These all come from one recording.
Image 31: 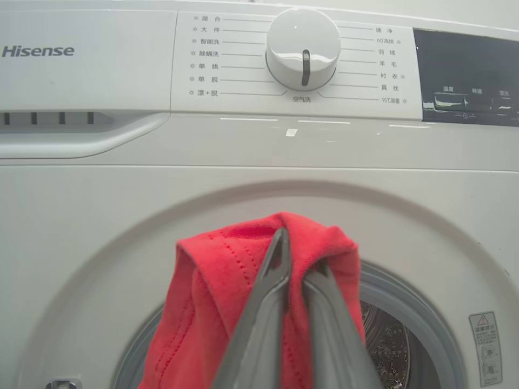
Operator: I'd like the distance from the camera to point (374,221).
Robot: 187 mm
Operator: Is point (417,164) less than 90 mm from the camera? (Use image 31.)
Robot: no
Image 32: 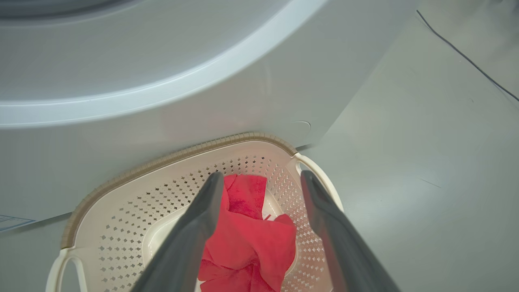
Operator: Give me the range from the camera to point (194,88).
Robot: 141 mm
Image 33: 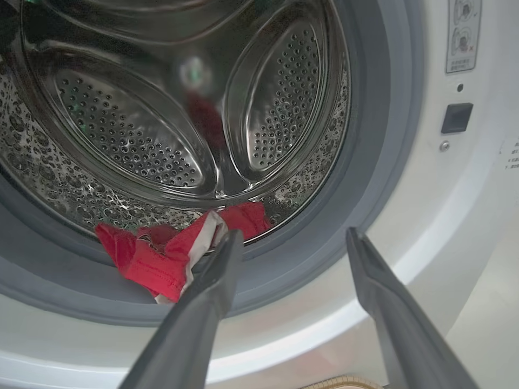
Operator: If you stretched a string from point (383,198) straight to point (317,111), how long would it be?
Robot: 311 mm
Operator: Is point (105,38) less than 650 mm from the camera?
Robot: yes
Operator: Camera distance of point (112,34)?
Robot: 368 mm
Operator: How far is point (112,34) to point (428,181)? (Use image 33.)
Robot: 430 mm
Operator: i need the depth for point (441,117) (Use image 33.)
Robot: 160 mm
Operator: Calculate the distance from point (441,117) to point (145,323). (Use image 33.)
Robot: 269 mm
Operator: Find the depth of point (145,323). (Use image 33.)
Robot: 221 mm
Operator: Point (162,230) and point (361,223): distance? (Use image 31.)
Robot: 139 mm
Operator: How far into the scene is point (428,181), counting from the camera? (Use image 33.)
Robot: 174 mm
